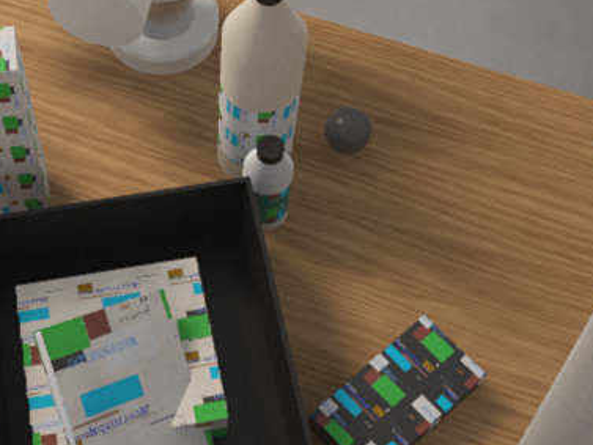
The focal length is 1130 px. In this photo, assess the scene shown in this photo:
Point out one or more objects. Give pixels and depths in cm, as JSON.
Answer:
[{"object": "book", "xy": [128, 415], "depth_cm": 108.9}]

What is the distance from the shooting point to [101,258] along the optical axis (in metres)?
1.271

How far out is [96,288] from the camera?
1.185 meters

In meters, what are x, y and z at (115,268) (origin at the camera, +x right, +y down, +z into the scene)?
(-0.206, 0.052, 1.267)

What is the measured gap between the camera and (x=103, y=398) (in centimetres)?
107.5

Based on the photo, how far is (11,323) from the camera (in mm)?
1225

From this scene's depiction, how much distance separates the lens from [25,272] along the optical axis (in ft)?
4.118

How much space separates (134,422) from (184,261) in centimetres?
19.7

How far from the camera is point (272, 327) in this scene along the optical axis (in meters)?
1.173

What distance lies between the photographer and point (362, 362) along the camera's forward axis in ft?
4.074

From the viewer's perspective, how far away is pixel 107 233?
4.047 ft

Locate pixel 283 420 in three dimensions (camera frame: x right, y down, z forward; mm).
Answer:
(-14, 211, 1199)
